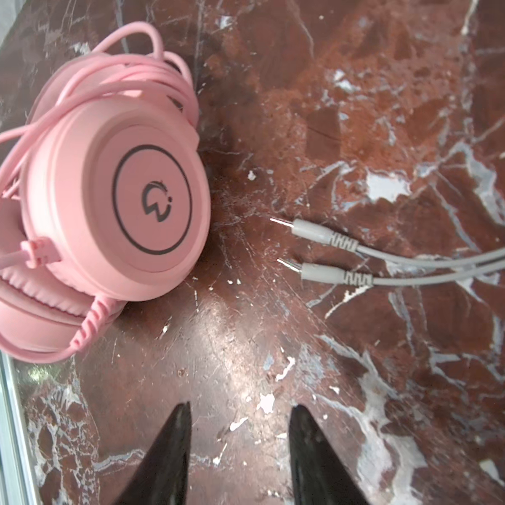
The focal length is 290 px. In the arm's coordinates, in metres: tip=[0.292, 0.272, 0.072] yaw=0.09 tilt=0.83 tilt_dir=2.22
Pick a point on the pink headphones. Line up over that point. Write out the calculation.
Pink headphones: pixel (85, 232)
Where the gripper would land: (297, 379)
Offset right in the image: about -0.058 m
Offset up in the image: about 0.063 m
Image right, in the arm's axes = (cos(yaw), sin(yaw)) = (cos(0.09), sin(0.09)) = (0.996, 0.090)
Image up, in the arm's axes = (-sin(yaw), cos(yaw)) = (-0.090, 0.996)
Move = offset right * image right + offset up * image up = -0.058 * (0.996, 0.090) + 0.063 * (-0.090, 0.996) = (-0.063, 0.058) m
Goal = tip + move = (0.292, 0.272) + (-0.063, 0.058) = (0.229, 0.330) m
Length of the move = sqrt((-0.063)^2 + 0.058^2) = 0.086 m
Lined up before moving (within 0.02 m)? 0.086 >= 0.02, so no
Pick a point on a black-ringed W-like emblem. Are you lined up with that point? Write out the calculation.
Black-ringed W-like emblem: pixel (150, 207)
Where the gripper would land: (297, 379)
Offset right in the image: about -0.054 m
Offset up in the image: about 0.082 m
Image right, in the arm's axes = (cos(yaw), sin(yaw)) = (cos(0.09), sin(0.09)) = (0.996, 0.090)
Image up, in the arm's axes = (-sin(yaw), cos(yaw)) = (-0.090, 0.996)
Move = offset right * image right + offset up * image up = -0.054 * (0.996, 0.090) + 0.082 * (-0.090, 0.996) = (-0.061, 0.077) m
Goal = tip + move = (0.292, 0.272) + (-0.061, 0.077) = (0.231, 0.349) m
Length of the move = sqrt((-0.061)^2 + 0.077^2) = 0.098 m
Lined up (within 0.02 m)? 0.098 >= 0.02, so no
